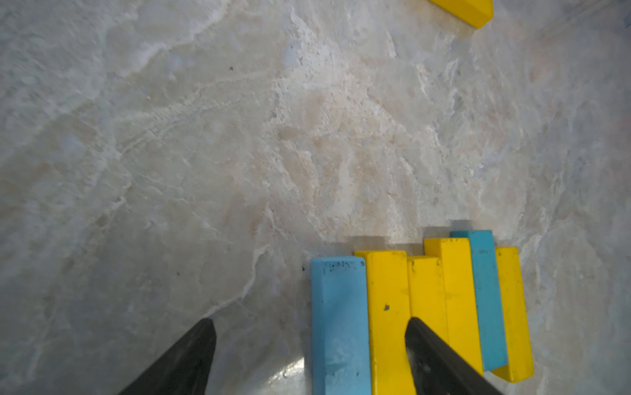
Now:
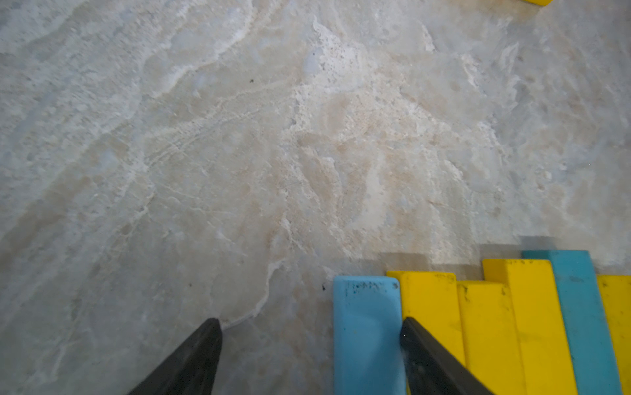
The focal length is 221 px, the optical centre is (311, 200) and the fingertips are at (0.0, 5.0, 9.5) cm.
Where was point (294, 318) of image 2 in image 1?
[278, 296]
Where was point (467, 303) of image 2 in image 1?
[413, 273]
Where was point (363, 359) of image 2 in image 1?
[337, 324]
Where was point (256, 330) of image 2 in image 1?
[244, 310]
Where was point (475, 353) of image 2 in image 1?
[416, 310]
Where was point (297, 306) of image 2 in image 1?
[280, 286]
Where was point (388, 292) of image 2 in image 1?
[357, 269]
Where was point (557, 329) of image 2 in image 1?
[469, 287]
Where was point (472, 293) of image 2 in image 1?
[417, 265]
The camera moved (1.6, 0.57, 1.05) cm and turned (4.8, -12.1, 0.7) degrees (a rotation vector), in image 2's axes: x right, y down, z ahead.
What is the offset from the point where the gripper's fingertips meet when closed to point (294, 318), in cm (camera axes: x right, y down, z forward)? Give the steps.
In image 1: (278, 296)
Lens distortion: small
Corrected for the turn = (278, 296) rotated by (-4.8, 12.1, -0.7) degrees = (326, 318)
Shift in x = 326 - 294 = 32 px
Pixels from centre = 326 - 311 = 15 px
Depth = (focal length * move right - pixels from centre * move ahead) / shift = (221 * 1.6 - 15 * 1.05) / 32 = (353.6 - 15.75) / 32 = 337.85 / 32 = 10.6 cm
Right of the camera: about -0.8 cm
Down from the camera: about 5.3 cm
From the fingertips = (right, down, depth) - fingertips = (-0.8, 5.3, 10.6) - (0.0, 5.0, 9.5) = (-0.8, 0.3, 1.1) cm
If I closed now, would that point be between the fingertips? maybe
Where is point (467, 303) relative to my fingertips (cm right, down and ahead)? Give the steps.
In image 1: (413, 273)
Lens distortion: small
Corrected for the turn = (413, 273) rotated by (-4.8, 12.1, -0.7) degrees = (483, 304)
Shift in x = 483 - 467 = 16 px
Pixels from centre = 483 - 311 = 172 px
Depth = (focal length * move right - pixels from centre * move ahead) / shift = (221 * 1.6 - 172 * 1.05) / 16 = (353.6 - 180.6) / 16 = 173 / 16 = 10.8 cm
Right of the camera: about 7.6 cm
Down from the camera: about 4.7 cm
From the fingertips = (right, down, depth) - fingertips = (7.6, 4.7, 10.8) - (0.0, 5.0, 9.5) = (7.6, -0.3, 1.3) cm
If I closed now, would that point be between the fingertips? no
